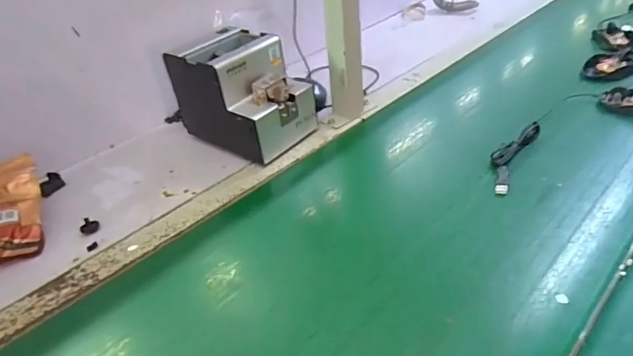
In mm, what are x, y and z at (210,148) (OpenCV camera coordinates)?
(-167, -46, 692)

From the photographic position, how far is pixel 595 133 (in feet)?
2.100

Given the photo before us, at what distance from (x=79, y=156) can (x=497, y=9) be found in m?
1.000

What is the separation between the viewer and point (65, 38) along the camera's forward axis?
0.642 metres

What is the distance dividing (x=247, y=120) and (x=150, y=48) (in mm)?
289

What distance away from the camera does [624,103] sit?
672 millimetres

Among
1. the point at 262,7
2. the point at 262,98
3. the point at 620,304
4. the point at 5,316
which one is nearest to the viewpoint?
the point at 620,304

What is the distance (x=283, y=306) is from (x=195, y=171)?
0.244 meters

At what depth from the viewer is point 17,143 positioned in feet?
2.115

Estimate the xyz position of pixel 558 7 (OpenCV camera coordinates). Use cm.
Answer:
(60.7, -42.9, 109.1)

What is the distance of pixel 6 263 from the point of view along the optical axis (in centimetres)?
53.9

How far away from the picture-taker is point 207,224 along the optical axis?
1.895ft

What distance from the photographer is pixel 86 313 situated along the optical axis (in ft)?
1.509

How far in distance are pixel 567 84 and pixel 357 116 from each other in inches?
15.09

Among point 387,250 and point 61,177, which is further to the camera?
point 387,250

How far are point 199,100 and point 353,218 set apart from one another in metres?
0.310

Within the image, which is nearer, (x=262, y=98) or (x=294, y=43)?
(x=262, y=98)

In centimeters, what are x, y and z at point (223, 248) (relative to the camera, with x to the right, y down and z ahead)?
(-12.7, 9.6, 60.3)

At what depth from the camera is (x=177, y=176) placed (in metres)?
0.652

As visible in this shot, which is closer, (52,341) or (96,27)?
(52,341)

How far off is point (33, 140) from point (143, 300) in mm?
334

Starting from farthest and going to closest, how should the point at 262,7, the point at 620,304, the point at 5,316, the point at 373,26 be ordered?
the point at 373,26 → the point at 262,7 → the point at 5,316 → the point at 620,304

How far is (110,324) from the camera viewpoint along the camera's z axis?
18.54 inches
